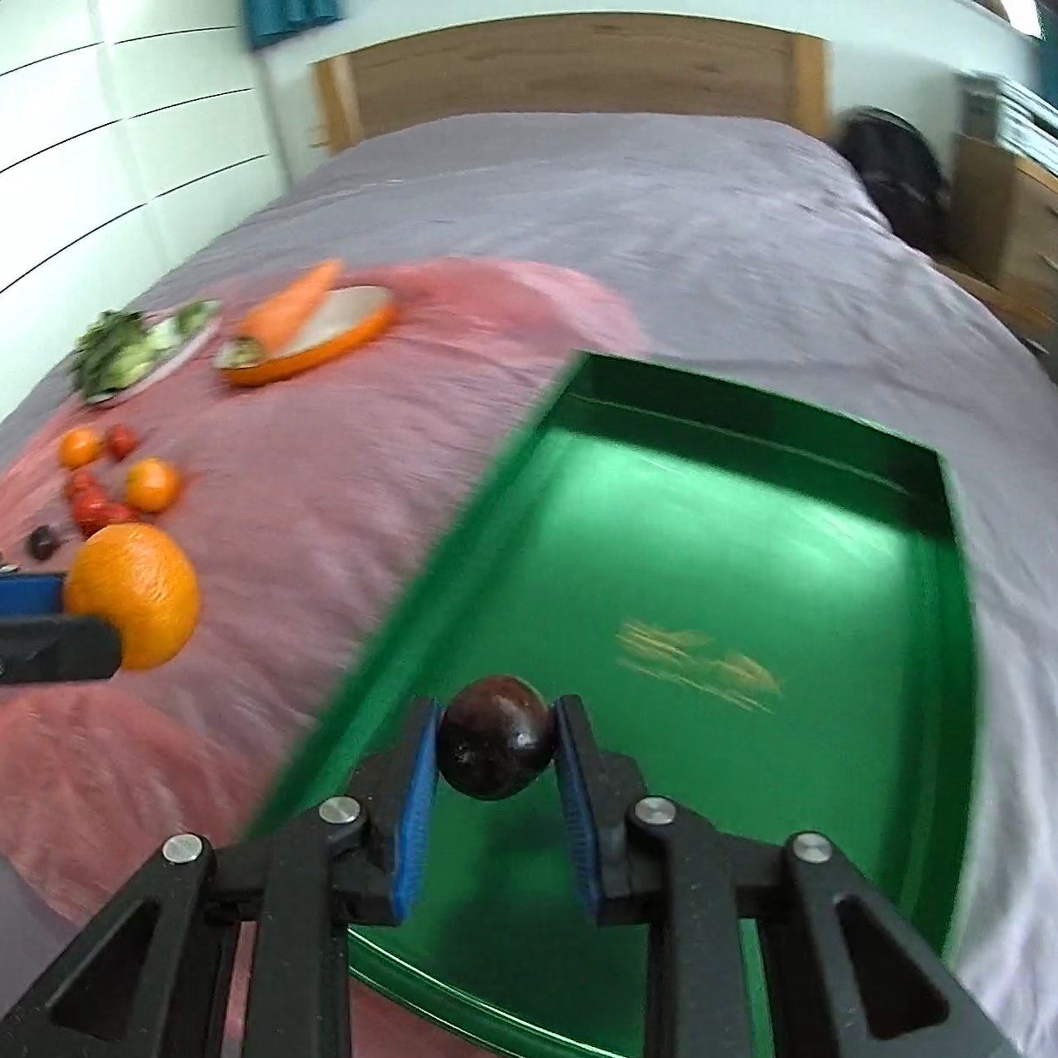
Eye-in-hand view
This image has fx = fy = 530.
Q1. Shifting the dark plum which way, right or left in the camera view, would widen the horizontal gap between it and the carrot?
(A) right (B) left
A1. (A) right

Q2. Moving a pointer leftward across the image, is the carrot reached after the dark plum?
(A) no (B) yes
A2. (B) yes

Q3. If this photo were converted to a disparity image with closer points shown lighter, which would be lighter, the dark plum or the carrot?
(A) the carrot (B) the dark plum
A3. (B) the dark plum

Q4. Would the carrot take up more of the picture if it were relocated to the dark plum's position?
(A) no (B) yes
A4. (B) yes

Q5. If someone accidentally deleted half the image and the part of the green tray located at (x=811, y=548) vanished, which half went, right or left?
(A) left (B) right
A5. (B) right

